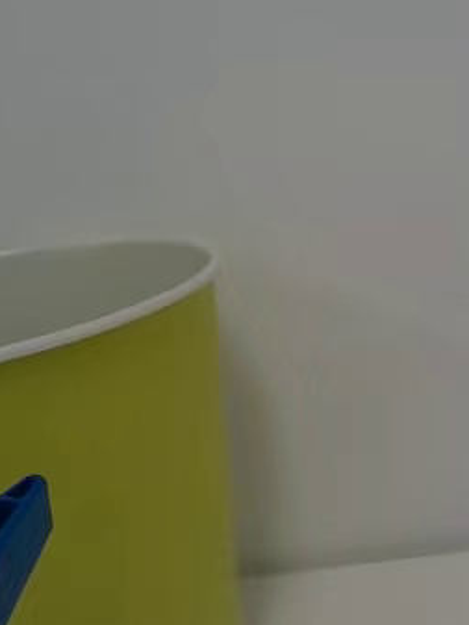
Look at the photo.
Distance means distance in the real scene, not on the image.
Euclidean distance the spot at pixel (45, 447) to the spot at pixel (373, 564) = 27.6 centimeters
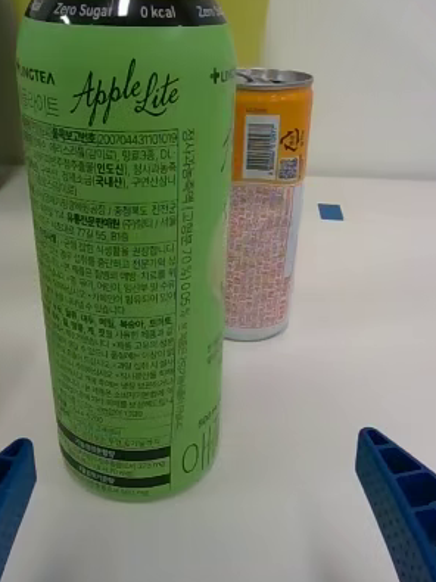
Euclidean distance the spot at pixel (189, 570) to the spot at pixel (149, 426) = 4.9 centimeters
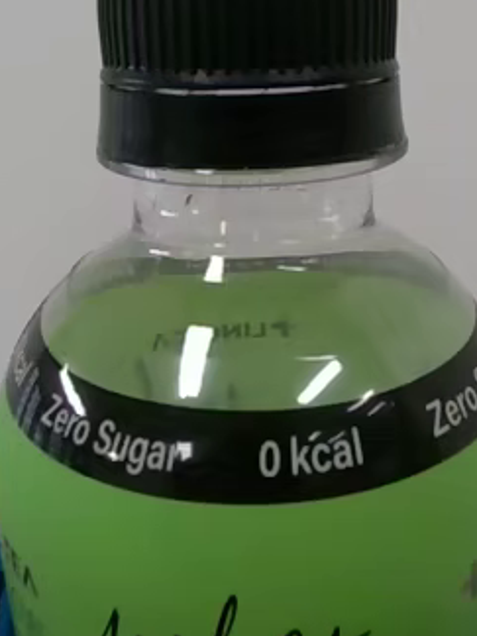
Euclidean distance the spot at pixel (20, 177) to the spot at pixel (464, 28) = 22.2 centimeters
